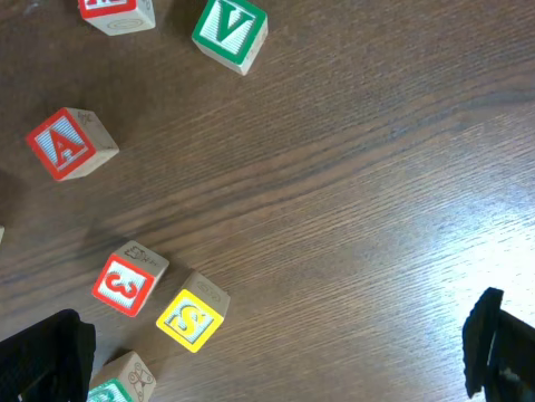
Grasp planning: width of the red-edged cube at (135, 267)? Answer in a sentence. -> The width of the red-edged cube at (135, 267) is 31 mm.
